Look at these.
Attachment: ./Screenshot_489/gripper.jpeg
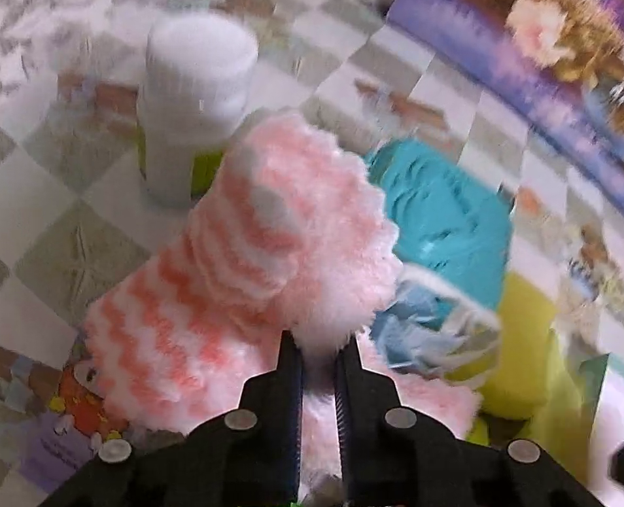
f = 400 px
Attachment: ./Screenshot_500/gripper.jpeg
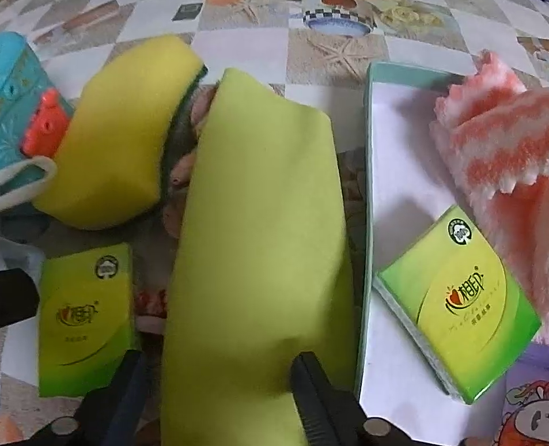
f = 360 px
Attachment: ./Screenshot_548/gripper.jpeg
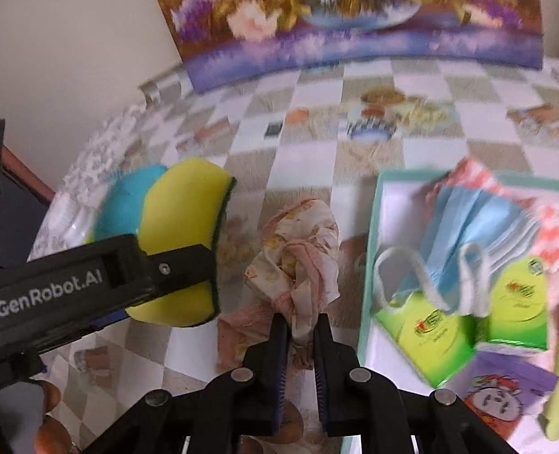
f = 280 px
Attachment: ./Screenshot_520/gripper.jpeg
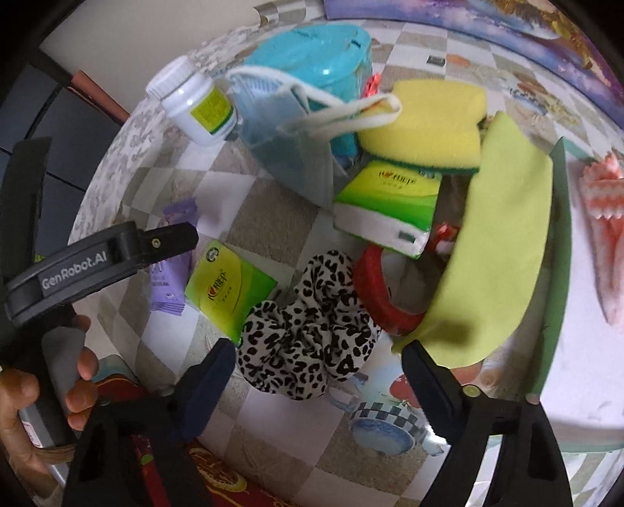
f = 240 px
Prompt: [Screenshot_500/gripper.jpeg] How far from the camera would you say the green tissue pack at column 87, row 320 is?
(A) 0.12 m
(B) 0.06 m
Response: (A) 0.12 m

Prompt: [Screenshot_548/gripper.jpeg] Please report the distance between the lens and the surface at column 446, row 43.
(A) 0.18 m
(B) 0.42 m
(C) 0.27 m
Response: (C) 0.27 m

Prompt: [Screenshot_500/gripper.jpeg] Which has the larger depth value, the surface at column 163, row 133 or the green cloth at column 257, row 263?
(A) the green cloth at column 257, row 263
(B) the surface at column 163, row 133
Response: (B) the surface at column 163, row 133

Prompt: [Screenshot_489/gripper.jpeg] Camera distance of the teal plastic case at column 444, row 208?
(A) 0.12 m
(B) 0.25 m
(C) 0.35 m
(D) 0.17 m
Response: (D) 0.17 m

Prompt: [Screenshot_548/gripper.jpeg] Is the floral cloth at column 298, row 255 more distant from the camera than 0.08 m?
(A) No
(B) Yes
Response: (B) Yes

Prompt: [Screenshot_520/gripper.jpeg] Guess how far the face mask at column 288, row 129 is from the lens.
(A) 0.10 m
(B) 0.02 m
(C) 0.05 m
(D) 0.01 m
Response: (A) 0.10 m

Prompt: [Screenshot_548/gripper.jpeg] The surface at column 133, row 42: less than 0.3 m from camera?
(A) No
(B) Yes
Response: (A) No

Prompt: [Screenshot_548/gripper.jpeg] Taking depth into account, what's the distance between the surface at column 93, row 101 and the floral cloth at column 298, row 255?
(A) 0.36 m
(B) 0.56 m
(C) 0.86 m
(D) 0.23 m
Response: (C) 0.86 m

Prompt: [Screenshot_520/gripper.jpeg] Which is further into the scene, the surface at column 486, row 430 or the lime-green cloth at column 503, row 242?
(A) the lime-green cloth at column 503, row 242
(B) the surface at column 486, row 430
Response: (A) the lime-green cloth at column 503, row 242

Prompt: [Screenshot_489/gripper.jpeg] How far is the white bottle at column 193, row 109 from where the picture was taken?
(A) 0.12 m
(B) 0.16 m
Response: (B) 0.16 m

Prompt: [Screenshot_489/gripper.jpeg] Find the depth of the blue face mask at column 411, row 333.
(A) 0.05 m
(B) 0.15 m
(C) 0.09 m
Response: (B) 0.15 m

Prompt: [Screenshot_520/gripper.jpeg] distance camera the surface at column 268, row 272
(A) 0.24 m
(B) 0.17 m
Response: (B) 0.17 m

